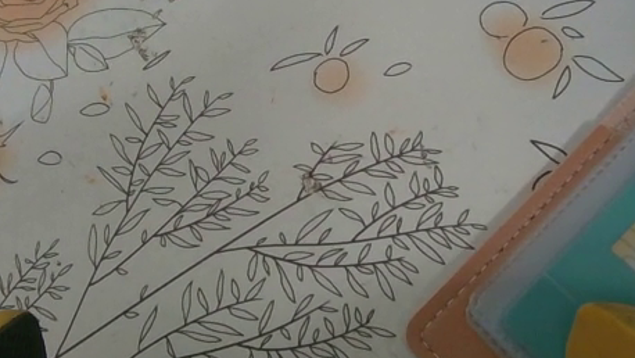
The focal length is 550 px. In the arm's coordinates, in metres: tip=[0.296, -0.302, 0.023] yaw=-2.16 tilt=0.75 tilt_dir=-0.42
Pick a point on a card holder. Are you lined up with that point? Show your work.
Card holder: pixel (487, 333)
Going straight down, the gripper lands at: (318, 330)
Gap right in the image ≈ 0.032 m
Gap up in the image ≈ 0.000 m
Image right, in the arm's axes = (cos(yaw), sin(yaw)) = (cos(-2.16), sin(-2.16)) = (-0.556, -0.831)
Image up, in the arm's axes = (-sin(yaw), cos(yaw)) = (0.831, -0.556)
Move = gap right × image right + gap up × image up = 0.032 × (-0.556, -0.831) + 0.000 × (0.831, -0.556) = (-0.018, -0.027) m
New position = tip + move = (0.296, -0.302) + (-0.018, -0.027) = (0.278, -0.329) m
Distance to move = √((-0.018)² + (-0.027)²) = 0.032 m
Lined up (within 0.02 m)? 0.032 ≥ 0.02, so no
